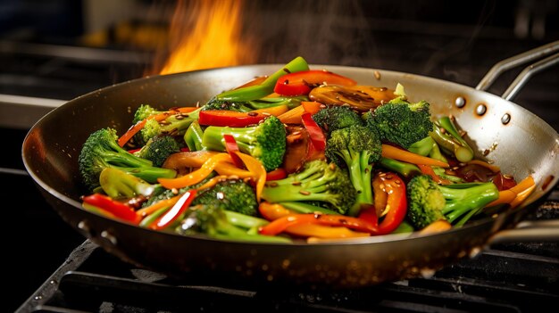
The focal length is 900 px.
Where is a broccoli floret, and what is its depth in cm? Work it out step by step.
Position in the image: (220, 226)
Edge pixels: (185, 218), (290, 242)
Span in the image = sqrt((290 - 185)^2 + (242 - 218)^2) = 108 px
Physical span: about 5.4 cm
Distance from the camera = focal length * physical span / span in the image = 900 * 5.4 / 108 = 45.0 cm
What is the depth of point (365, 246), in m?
0.421
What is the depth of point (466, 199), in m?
0.518
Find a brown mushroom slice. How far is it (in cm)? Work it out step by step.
Position in the image: (352, 95)
Edge pixels: (309, 94), (394, 97)
Span in the image = sqrt((394 - 309)^2 + (97 - 94)^2) = 85 px
Physical span: about 5.4 cm
Distance from the camera = focal length * physical span / span in the image = 900 * 5.4 / 85 = 57.2 cm
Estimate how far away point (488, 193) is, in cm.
51.8
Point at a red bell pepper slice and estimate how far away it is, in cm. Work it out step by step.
Position in the image: (316, 219)
Edge pixels: (260, 227), (376, 227)
Span in the image = 376 - 260 = 116 px
Physical span: about 6.1 cm
Distance from the camera = focal length * physical span / span in the image = 900 * 6.1 / 116 = 47.3 cm
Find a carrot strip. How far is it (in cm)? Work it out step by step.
Position in the image: (153, 117)
Edge pixels: (118, 140), (196, 107)
Span in the image = sqrt((196 - 118)^2 + (140 - 107)^2) = 85 px
Physical span: about 5.5 cm
Distance from the camera = focal length * physical span / span in the image = 900 * 5.5 / 85 = 58.2 cm
